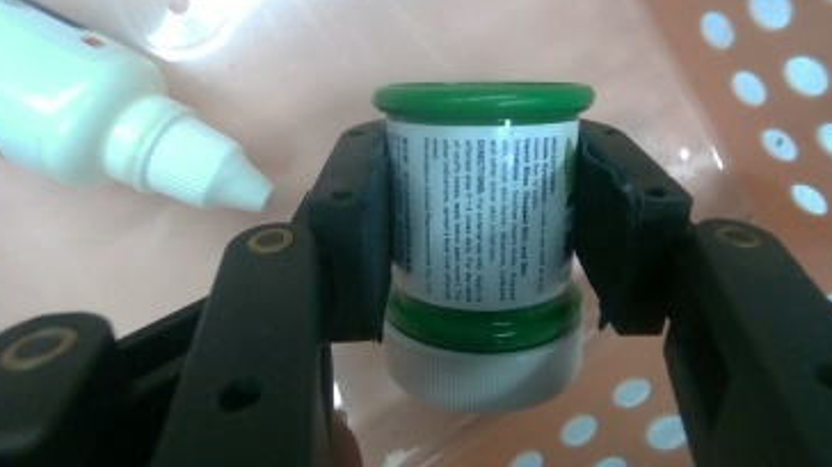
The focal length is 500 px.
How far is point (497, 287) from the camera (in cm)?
8.0
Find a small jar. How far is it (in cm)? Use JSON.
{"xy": [478, 239], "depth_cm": 7.6}
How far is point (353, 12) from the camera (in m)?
0.121
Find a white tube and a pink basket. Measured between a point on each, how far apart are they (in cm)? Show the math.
White tube: pixel (94, 111), depth ≈ 9.3 cm
Pink basket: pixel (792, 44), depth ≈ 9.4 cm
Difference in the image plane ≈ 13.3 cm
Depth difference = 9.4 - 9.3 = 0.1 cm
Total distance = sqrt(difference in the image plane^2 + depth difference^2) = sqrt(13.3^2 + 0.1^2) = 13.3 cm
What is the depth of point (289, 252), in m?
0.065
